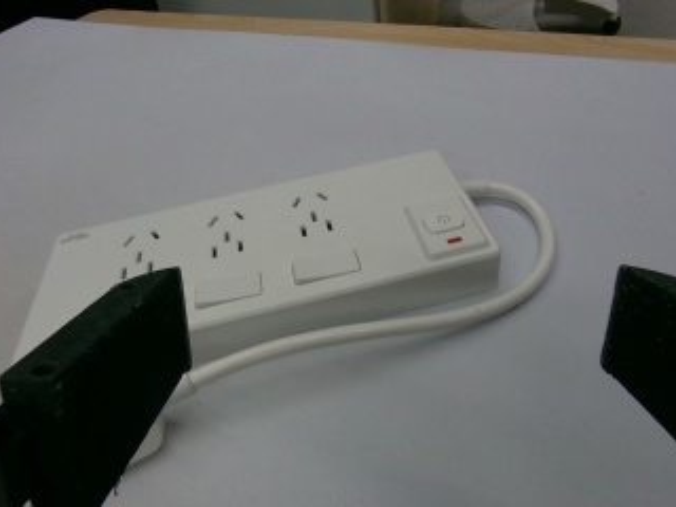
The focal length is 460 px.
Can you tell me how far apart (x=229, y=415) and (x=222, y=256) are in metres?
0.07

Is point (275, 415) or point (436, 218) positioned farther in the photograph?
point (436, 218)

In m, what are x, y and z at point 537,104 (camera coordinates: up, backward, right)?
(0.105, -0.317, 0.140)

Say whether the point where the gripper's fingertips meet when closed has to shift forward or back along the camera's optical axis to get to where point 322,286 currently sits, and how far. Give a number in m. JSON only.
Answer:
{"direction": "forward", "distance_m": 0.085}

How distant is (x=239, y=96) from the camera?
386 millimetres

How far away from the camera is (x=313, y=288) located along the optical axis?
7.76 inches

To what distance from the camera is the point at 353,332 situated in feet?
0.60

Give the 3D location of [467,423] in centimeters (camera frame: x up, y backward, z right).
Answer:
(-6.4, -17.1, 4.9)

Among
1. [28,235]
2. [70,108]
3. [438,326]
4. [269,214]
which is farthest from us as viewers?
[70,108]

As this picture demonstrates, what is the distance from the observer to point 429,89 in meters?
0.35

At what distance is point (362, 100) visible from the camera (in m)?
0.35

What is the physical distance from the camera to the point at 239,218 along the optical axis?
0.775 ft

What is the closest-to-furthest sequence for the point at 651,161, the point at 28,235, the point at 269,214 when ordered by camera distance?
1. the point at 269,214
2. the point at 651,161
3. the point at 28,235

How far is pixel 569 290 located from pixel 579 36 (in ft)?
1.11

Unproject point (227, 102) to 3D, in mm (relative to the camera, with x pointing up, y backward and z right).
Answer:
(124, -381, -91)

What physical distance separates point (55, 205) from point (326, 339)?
9.16 inches

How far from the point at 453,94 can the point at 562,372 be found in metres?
0.23

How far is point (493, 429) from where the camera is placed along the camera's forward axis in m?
0.17

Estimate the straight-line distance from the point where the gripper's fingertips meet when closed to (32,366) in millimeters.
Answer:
73

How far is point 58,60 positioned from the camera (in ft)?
1.68

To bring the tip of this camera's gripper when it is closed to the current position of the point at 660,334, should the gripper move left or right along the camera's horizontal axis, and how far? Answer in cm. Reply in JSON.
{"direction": "right", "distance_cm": 4.4}

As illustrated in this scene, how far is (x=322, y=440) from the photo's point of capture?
6.90 inches

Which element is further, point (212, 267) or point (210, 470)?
point (212, 267)

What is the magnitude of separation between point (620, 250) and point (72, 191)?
0.34m

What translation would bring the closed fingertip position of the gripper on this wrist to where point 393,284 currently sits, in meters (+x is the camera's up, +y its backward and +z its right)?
(-0.007, -0.085, 0.011)

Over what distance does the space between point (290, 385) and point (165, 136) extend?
0.24 meters
